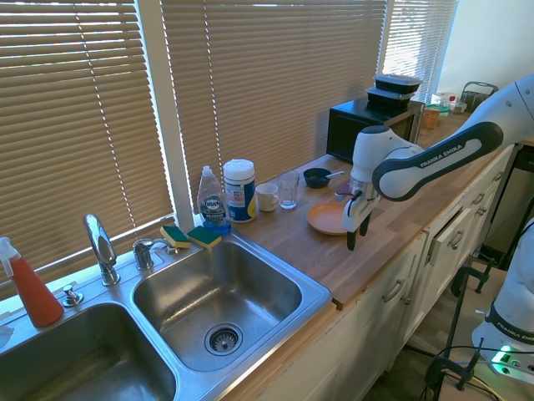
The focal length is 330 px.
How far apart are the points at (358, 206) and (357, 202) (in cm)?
1.5
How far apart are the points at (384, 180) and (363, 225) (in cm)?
30.5
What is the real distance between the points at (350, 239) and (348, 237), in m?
0.007
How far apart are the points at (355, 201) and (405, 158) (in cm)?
17.8
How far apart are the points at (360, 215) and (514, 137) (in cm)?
37.0
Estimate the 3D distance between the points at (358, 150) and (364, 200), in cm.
13.5
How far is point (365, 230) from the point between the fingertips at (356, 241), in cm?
4.4
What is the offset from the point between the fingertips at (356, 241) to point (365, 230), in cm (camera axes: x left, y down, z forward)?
-3.1, -3.1, 1.2
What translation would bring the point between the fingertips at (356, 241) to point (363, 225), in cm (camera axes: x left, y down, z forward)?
-2.3, -4.4, 1.1
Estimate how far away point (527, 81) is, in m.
0.606
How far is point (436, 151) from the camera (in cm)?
67.1
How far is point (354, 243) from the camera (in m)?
0.946
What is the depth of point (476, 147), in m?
0.641
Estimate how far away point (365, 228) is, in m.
1.011
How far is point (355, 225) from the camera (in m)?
0.878
